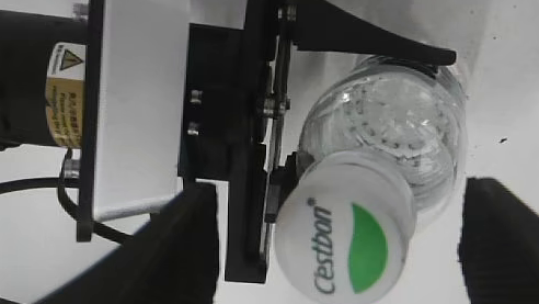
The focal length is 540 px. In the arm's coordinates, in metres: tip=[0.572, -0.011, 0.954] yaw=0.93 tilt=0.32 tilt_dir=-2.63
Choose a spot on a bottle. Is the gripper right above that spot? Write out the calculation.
Bottle: pixel (393, 133)
Where the gripper would land: (341, 220)
Error right in the picture ~ 0.002 m
Error up in the picture ~ 0.001 m
Picture right, in the arm's axes = (cos(yaw), sin(yaw)) = (cos(0.93), sin(0.93)) = (0.598, 0.802)
Picture up, in the arm's axes = (-sin(yaw), cos(yaw)) = (-0.802, 0.598)
Move = error right * picture right + error up * picture up = 0.002 * (0.598, 0.802) + 0.001 * (-0.802, 0.598) = (0.000, 0.002) m
Target = tip + move = (0.572, -0.011) + (0.000, 0.002) = (0.572, -0.009) m
Length of the move = sqrt(0.000**2 + 0.002**2) = 0.002 m
Lined up (within 0.02 m)? 0.002 < 0.02, so yes
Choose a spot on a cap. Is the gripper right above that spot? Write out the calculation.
Cap: pixel (345, 239)
Where the gripper would land: (341, 220)
Error right in the picture ~ 0.002 m
Error up in the picture ~ -0.001 m
Picture right, in the arm's axes = (cos(yaw), sin(yaw)) = (cos(0.93), sin(0.93)) = (0.598, 0.802)
Picture up, in the arm's axes = (-sin(yaw), cos(yaw)) = (-0.802, 0.598)
Move = error right * picture right + error up * picture up = 0.002 * (0.598, 0.802) + (-0.001) * (-0.802, 0.598) = (0.002, 0.001) m
Target = tip + move = (0.572, -0.011) + (0.002, 0.001) = (0.574, -0.010) m
Length of the move = sqrt(0.002**2 + 0.001**2) = 0.002 m
Lined up (within 0.02 m)? 0.002 < 0.02, so yes
